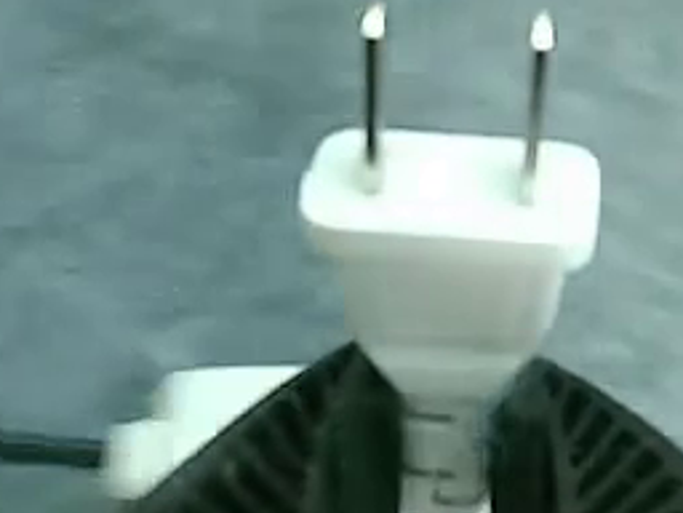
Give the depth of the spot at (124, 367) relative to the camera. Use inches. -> Roughly 8.3 inches.
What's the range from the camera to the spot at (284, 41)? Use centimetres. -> Roughly 21.8 centimetres.
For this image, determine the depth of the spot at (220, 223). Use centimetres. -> Roughly 21.4 centimetres.
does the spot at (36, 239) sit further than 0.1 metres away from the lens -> Yes.
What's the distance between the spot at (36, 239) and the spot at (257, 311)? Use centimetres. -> Roughly 4.0 centimetres.
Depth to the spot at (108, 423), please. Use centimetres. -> Roughly 21.0 centimetres.
